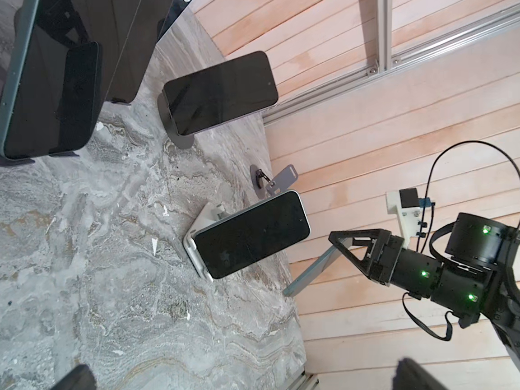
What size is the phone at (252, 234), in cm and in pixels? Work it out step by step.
Real size ~ 14.6 cm
Opposite edges: (201, 258), (304, 210)
Size in the image = sqrt((304 - 201)**2 + (258 - 210)**2) = 114 px
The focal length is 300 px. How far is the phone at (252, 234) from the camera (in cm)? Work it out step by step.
Depth = focal length * real size / size in the image = 300 * 14.6 / 114 = 38.4 cm
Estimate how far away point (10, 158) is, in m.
0.182
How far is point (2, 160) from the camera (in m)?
0.180
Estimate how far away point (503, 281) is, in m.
0.392
